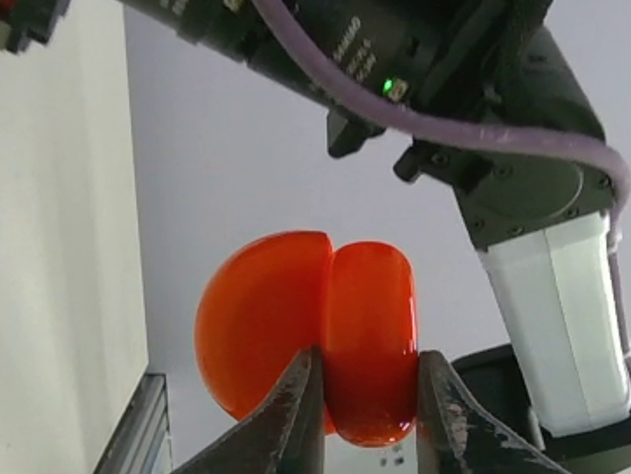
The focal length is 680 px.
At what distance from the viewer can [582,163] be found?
0.765 ft

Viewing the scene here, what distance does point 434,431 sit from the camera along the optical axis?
0.104 m

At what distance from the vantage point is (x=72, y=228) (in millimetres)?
535

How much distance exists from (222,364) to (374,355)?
0.040m

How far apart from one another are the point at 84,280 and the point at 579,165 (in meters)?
0.434

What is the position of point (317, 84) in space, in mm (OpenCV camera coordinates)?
(1, -49, 224)

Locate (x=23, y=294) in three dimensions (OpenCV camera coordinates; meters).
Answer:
(-0.178, 0.036, 0.435)

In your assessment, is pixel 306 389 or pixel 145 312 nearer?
pixel 306 389

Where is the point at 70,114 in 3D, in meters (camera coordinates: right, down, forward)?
(-0.181, -0.091, 0.532)

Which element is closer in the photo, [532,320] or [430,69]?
[430,69]

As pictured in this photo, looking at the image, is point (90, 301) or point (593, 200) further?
point (90, 301)

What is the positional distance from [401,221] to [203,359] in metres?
0.685

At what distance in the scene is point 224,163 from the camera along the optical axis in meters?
0.801

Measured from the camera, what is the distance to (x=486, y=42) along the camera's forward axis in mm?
211

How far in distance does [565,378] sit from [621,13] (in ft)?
1.962

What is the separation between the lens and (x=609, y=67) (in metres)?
0.794

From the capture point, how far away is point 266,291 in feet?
0.505

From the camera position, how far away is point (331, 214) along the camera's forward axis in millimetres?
823

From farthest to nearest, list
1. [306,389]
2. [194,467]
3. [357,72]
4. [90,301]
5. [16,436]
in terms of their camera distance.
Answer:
[90,301] > [16,436] > [357,72] > [306,389] > [194,467]

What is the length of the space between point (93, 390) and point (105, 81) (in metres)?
0.273

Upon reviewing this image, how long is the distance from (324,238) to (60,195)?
0.396 m

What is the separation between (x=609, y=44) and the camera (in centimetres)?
78.7

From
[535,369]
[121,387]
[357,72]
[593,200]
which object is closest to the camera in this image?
[357,72]
